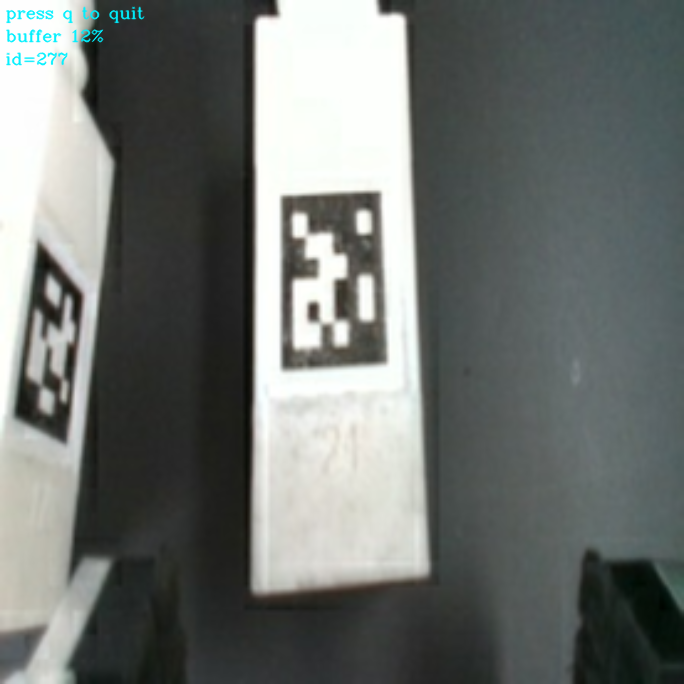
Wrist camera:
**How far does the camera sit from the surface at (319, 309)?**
8.7 cm

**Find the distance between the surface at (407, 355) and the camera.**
8.6 cm

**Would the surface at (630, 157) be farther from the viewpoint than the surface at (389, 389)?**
yes

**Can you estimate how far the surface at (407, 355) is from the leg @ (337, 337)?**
1.3 cm

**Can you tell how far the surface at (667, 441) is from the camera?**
12.1 cm

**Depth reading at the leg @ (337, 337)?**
8.6 cm

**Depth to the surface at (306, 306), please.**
8.7 cm

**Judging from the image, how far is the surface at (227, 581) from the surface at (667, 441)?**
10.9 cm

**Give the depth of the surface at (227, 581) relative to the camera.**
10.9 cm

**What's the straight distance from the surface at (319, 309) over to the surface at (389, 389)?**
1.5 cm

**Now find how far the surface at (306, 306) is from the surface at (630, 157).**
9.9 cm

